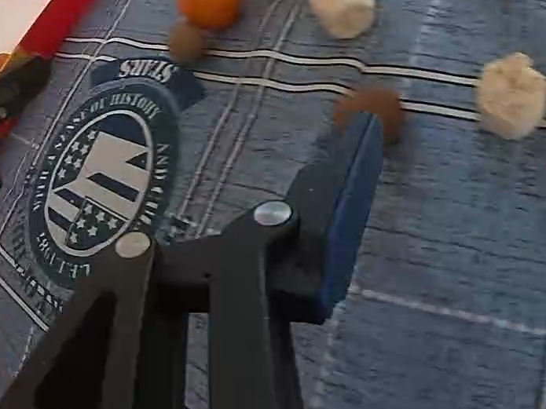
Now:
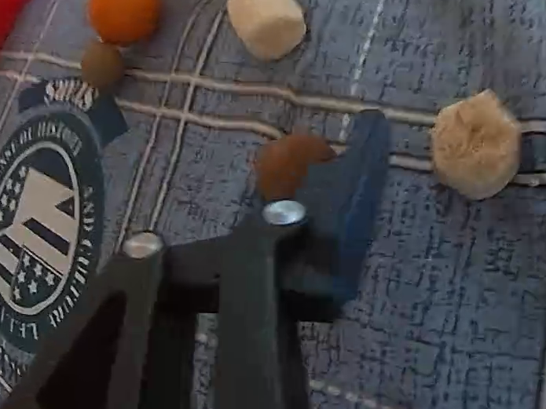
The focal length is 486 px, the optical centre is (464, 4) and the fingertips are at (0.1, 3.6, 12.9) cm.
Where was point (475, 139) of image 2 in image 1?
[512, 87]
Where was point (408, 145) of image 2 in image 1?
[456, 101]
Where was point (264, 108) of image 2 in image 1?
[338, 75]
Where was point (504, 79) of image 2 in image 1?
[534, 53]
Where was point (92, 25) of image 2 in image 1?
[179, 11]
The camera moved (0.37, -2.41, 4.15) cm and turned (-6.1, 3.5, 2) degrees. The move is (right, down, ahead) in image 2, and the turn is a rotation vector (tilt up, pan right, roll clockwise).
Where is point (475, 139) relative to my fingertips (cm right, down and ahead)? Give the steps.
Match in image 1: (512, 87)
Lens distortion: small
Corrected for the turn = (512, 87) rotated by (6.1, -3.5, -2) degrees = (484, 33)
Disparity in y = 33 - 139 = -106 px
Pixels from centre = 33 - 4 = 29 px
Depth = (focal length * move down - pixels from centre * move ahead) / disparity = (486 * (-2.41) - 29 * 4.15) / (-106) = (-1171.26 - 120.35) / (-106) = -1291.61 / (-106) = 12.2 cm
Right of the camera = (x - centre x) * depth / focal length = (475 - 464) * 12.2 / 486 = 0.3 cm
Down from the camera = (y - centre y) * depth / focal length = (139 - 4) * 12.2 / 486 = 3.4 cm
Offset = (right, down, depth) - fingertips = (0.3, 3.4, 12.2) - (0.1, 3.6, 12.9) = (0.2, -0.2, -0.7) cm
Would closing now pinch that exact spot? yes
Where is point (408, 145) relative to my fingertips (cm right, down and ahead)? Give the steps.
Match in image 1: (456, 101)
Lens distortion: small
Corrected for the turn = (456, 101) rotated by (6.1, -3.5, -2) degrees = (429, 49)
Disparity in y = 49 - 145 = -96 px
Pixels from centre = 49 - 4 = 45 px
Depth = (focal length * move down - pixels from centre * move ahead) / disparity = (486 * (-2.41) - 45 * 4.15) / (-96) = (-1171.26 - 186.75) / (-96) = -1358.01 / (-96) = 14.1 cm
Right of the camera ~ -1.7 cm
Down from the camera ~ 4.3 cm
Offset = (right, down, depth) - fingertips = (-1.7, 4.3, 14.1) - (0.1, 3.6, 12.9) = (-1.8, 0.7, 1.2) cm
Would closing now pinch that exact spot? maybe
